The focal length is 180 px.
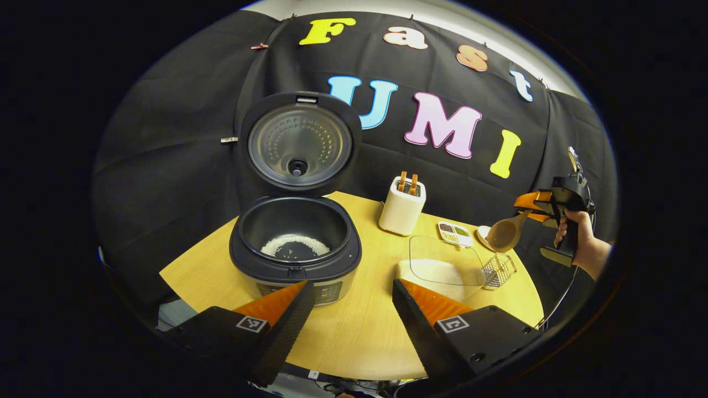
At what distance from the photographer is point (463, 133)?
0.666m

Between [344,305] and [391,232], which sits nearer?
[344,305]

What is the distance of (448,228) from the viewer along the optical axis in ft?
2.132

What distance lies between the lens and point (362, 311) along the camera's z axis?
0.961ft

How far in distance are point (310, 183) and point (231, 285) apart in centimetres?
31.3

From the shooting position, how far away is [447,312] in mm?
75

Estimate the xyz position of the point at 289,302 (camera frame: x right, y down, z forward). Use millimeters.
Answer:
(-44, 77, 98)

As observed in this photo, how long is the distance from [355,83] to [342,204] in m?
0.651

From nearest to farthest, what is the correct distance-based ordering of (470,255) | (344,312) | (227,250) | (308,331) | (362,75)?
(308,331)
(344,312)
(227,250)
(470,255)
(362,75)

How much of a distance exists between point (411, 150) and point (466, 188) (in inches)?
14.32

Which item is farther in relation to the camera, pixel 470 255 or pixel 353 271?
pixel 470 255

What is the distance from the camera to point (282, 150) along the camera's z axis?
314 mm

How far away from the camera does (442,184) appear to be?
0.786 m

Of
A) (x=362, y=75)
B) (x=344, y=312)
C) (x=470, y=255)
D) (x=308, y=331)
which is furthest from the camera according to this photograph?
(x=362, y=75)

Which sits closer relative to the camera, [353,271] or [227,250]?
[353,271]

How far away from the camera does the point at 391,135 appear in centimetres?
73.7

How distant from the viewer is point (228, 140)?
0.699 m

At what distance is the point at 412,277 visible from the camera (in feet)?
1.148

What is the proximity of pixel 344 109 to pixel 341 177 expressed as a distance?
16.4cm

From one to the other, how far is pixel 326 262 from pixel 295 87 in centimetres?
91.8

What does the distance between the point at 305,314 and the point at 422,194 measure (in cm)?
53.2

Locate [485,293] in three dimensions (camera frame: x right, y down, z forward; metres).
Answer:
(0.379, 0.297, 0.335)

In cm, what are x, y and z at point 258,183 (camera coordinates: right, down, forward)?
(-20.5, -4.8, 33.8)
